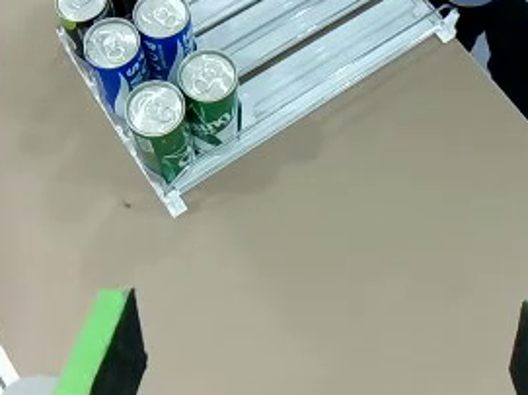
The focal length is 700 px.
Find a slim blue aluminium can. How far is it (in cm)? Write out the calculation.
Location: (112, 43)
Endpoints: (97, 72), (144, 61)
Span in pixels = √((144 − 97)² + (72 − 61)²) = 48 px
Actual span ≈ 4.3 cm
Distance from the camera = focal length × actual span / span in pixels = 700 × 4.3 / 48 = 62.7 cm
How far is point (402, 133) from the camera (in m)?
0.74
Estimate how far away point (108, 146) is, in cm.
71.1
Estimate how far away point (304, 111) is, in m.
0.74
